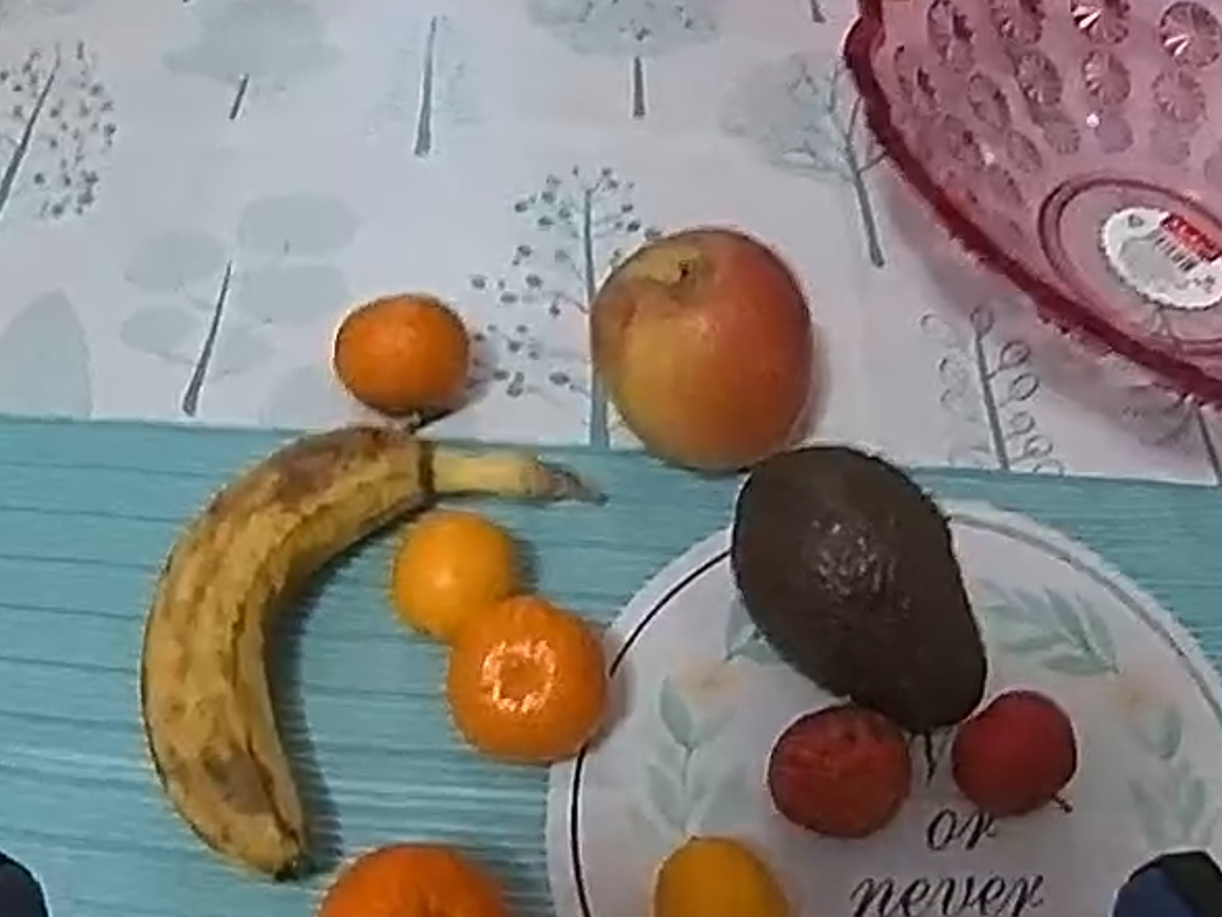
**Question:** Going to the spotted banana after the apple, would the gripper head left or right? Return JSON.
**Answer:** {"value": "left"}

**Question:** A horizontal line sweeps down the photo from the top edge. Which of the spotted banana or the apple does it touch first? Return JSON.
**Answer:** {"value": "the apple"}

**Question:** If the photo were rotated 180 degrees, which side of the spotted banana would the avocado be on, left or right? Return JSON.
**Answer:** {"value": "left"}

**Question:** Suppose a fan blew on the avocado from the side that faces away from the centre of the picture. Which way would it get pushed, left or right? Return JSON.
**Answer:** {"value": "left"}

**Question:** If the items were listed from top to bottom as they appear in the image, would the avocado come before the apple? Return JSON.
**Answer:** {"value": "no"}

